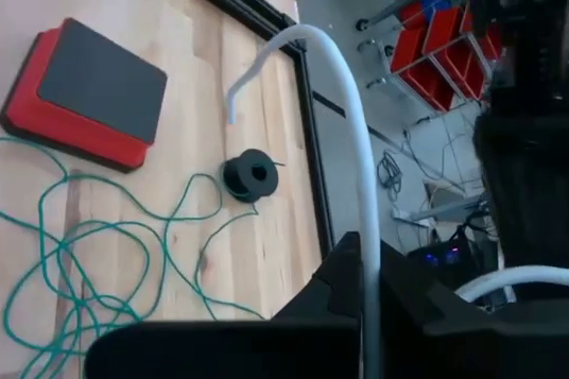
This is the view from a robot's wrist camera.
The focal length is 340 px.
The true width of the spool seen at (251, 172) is 7 centimetres.
